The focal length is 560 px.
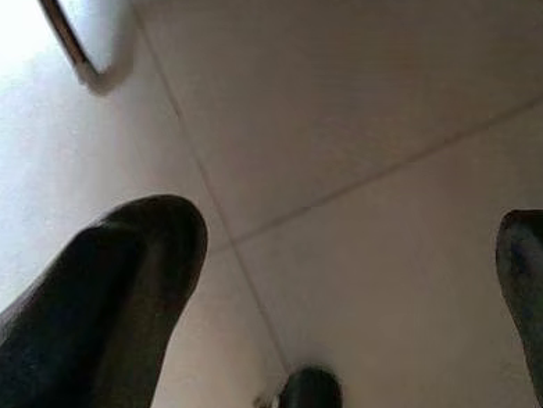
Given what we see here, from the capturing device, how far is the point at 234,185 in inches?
26.28

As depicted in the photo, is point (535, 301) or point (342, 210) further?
point (342, 210)

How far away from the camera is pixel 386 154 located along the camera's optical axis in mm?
636

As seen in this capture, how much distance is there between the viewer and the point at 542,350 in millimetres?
83

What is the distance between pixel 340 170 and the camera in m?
0.64

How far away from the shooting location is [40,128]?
0.72 metres

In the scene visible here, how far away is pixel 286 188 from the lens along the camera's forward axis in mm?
653

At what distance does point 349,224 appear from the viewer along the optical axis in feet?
2.08

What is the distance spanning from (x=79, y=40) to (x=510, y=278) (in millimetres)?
706

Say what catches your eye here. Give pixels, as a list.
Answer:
- tiled floor [325, 60]

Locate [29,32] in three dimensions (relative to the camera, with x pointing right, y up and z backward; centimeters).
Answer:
(-31.0, 22.1, -73.4)

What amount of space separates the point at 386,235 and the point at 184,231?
0.55 metres

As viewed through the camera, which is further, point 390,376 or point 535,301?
point 390,376

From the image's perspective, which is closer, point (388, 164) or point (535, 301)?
point (535, 301)

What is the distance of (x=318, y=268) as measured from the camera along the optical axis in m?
0.64

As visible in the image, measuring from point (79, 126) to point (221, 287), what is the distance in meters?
0.27

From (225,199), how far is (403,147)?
21.6cm

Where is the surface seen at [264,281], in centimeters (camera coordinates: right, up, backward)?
(-0.7, -8.8, -65.0)
